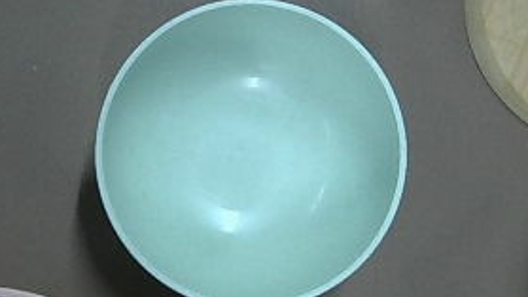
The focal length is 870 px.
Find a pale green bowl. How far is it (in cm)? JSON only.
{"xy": [250, 157], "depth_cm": 42.3}
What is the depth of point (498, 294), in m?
0.436
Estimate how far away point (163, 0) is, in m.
0.433
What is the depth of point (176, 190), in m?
0.416
